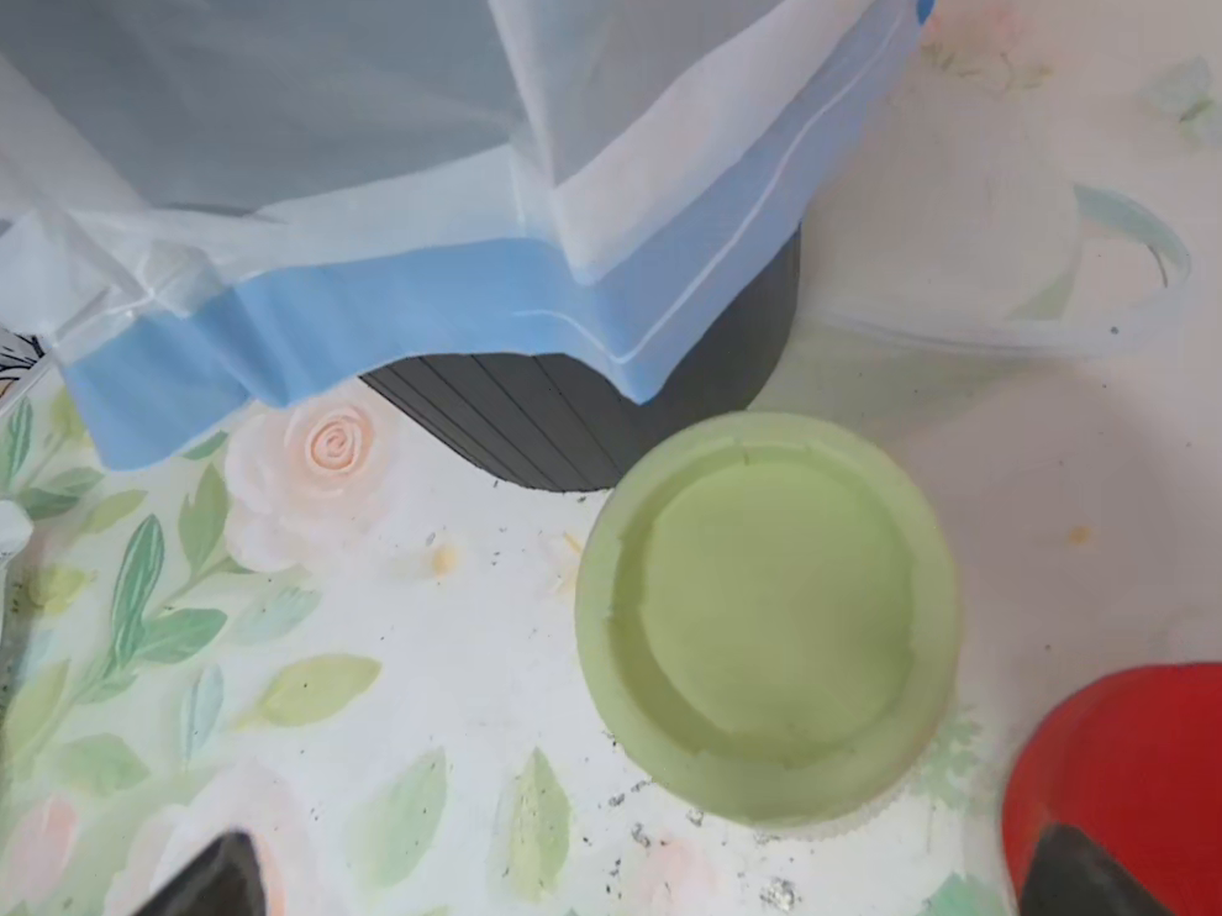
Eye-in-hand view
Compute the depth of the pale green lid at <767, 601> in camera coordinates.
170 millimeters.
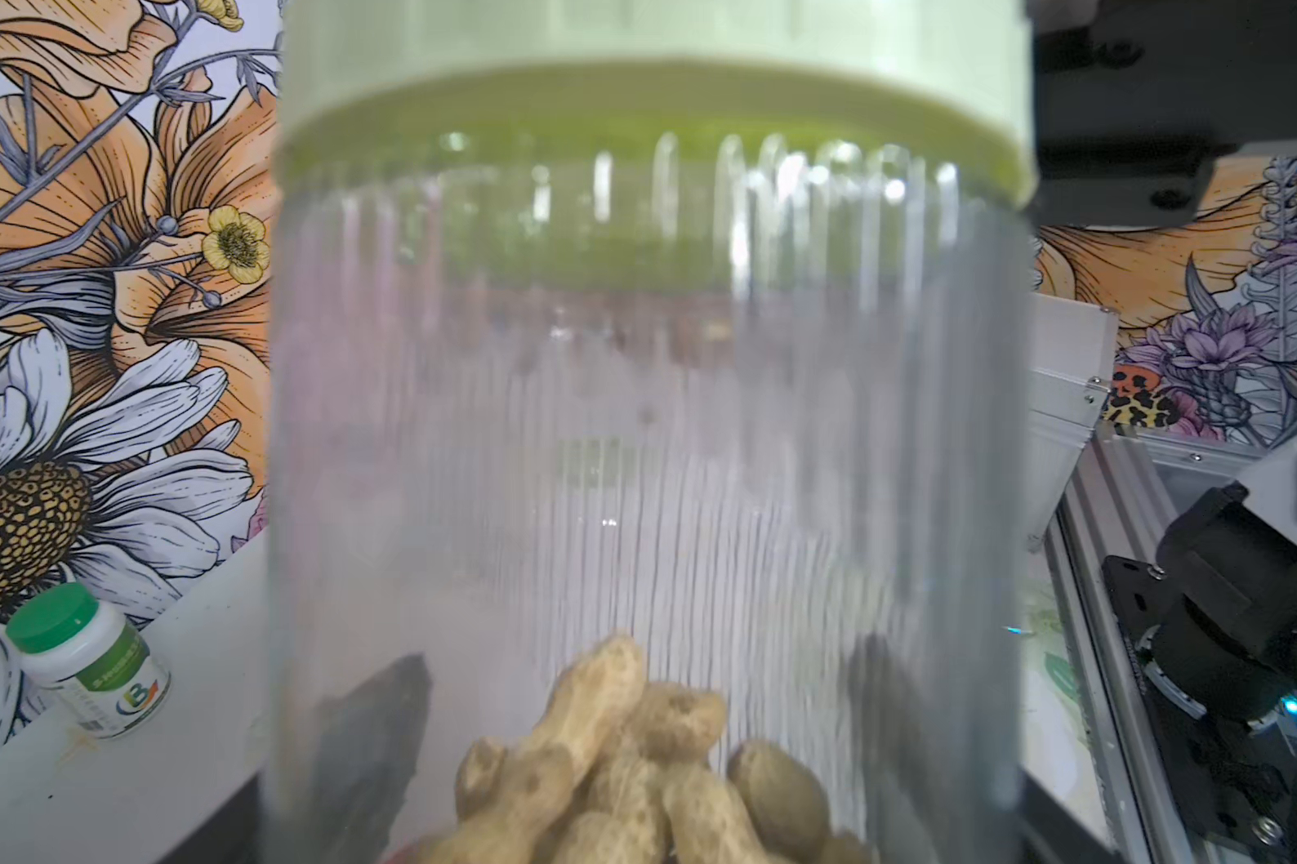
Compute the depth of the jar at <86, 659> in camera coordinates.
361 millimeters.
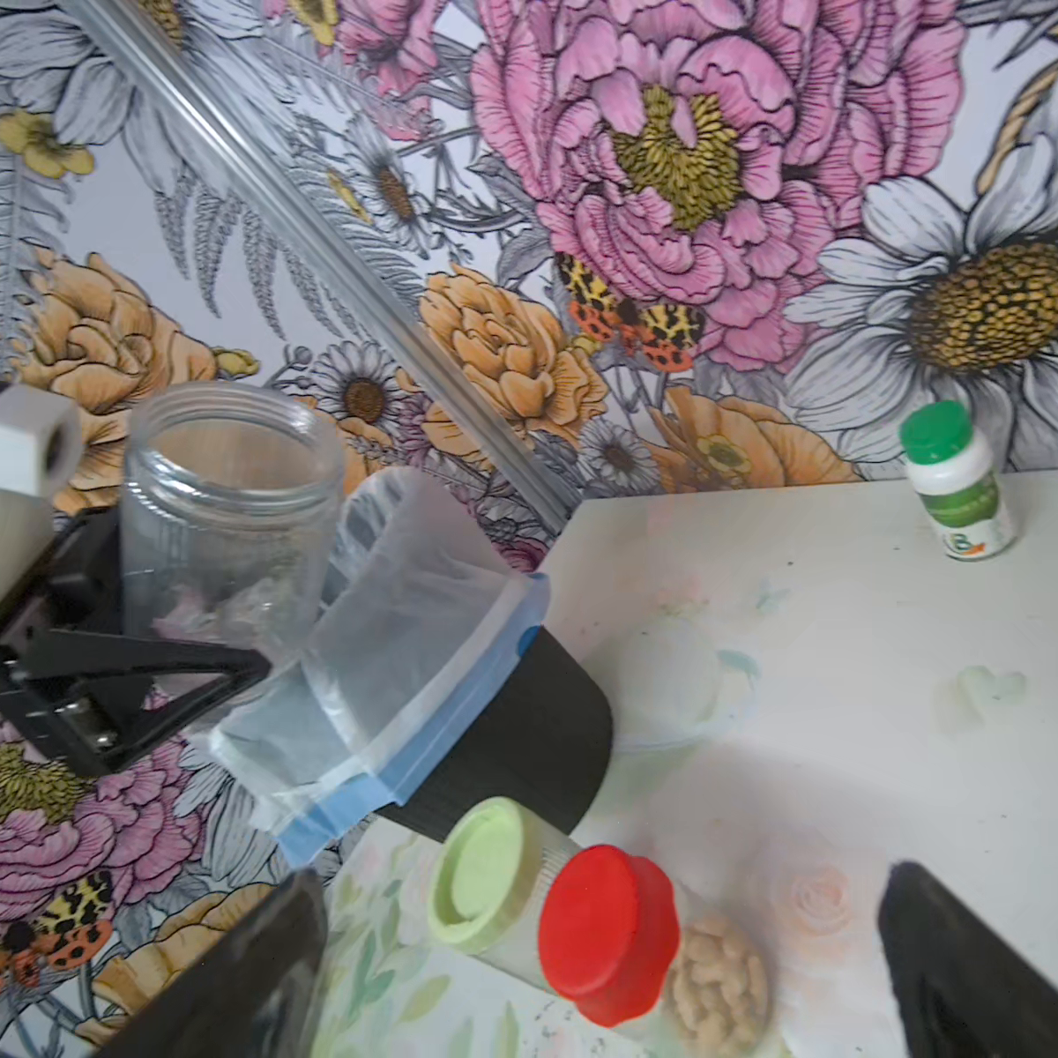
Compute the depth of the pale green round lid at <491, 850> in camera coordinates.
358 millimeters.
